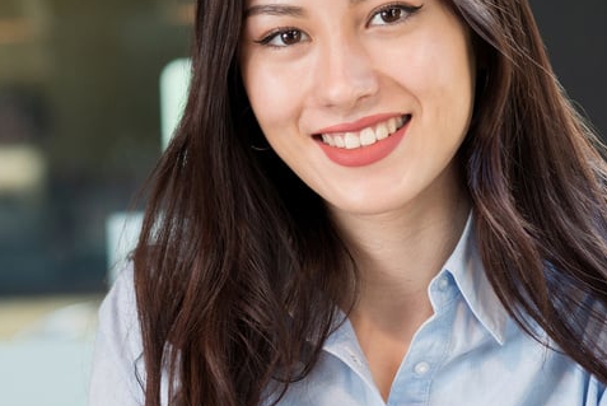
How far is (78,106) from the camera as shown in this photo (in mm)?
8442

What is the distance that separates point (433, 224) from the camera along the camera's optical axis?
1.61 metres

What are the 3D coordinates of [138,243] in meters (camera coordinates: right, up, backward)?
(-0.18, -0.04, -1.66)

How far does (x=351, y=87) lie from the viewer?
1443mm

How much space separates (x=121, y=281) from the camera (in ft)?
5.57

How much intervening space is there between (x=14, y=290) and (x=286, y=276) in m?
6.75

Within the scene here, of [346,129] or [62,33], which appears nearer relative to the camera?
[346,129]

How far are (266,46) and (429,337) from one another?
1.09ft

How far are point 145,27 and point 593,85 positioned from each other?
585cm

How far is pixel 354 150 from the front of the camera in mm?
1479

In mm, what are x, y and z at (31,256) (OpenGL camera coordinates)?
(-1488, -292, -8251)

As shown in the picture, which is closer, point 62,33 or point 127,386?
point 127,386

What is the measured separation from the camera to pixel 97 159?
27.7 feet

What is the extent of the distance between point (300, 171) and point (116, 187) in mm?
6986

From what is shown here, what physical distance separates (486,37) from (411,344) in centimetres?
31

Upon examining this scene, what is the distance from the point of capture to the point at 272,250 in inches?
64.8

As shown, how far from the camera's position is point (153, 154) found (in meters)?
8.68

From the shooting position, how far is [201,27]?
1544mm

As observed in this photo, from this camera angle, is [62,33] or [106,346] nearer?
[106,346]

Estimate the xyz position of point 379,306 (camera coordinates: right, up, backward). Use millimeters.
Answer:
(81, -110, -1621)

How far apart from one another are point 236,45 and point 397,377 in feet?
1.21
